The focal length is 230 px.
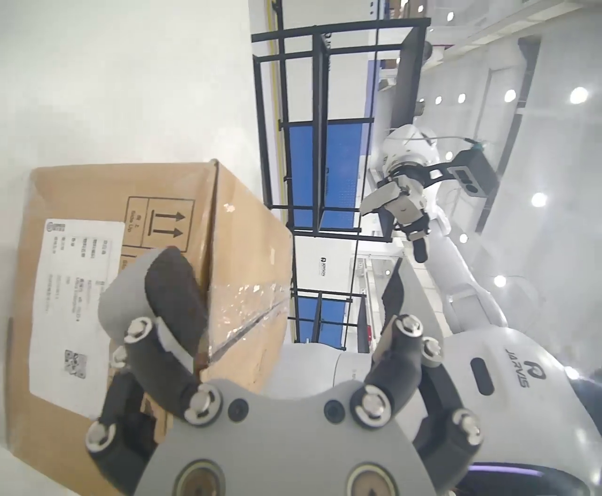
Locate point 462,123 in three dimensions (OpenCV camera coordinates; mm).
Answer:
(3754, -2768, 4589)

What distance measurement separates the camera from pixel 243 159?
1.883ft

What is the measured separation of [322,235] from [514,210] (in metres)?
4.825

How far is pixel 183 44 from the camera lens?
0.309 meters

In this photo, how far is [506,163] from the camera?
3.895m

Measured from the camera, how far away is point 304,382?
48.4 centimetres

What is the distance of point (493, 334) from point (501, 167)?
17.716 feet

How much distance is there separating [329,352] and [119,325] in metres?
0.539

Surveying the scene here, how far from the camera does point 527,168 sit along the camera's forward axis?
11.543 feet

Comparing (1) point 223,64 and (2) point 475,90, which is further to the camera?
(2) point 475,90

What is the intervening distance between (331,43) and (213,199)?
9.999ft

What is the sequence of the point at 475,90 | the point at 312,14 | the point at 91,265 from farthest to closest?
the point at 475,90
the point at 312,14
the point at 91,265

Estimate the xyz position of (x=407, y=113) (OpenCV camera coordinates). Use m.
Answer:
(0.432, -0.497, 0.783)

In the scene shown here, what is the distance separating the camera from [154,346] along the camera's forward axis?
7.0 cm

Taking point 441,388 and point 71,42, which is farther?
point 71,42

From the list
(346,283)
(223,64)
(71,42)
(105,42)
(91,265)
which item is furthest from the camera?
(346,283)

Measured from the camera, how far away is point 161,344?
0.072m

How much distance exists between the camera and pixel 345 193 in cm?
307.2

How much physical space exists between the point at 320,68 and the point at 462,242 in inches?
223.31

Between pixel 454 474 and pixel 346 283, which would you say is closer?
pixel 454 474

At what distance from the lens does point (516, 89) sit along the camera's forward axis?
3.440m

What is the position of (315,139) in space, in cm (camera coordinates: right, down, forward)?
(11.0, -45.1, 89.1)

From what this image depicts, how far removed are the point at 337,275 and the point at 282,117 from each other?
2.357 metres
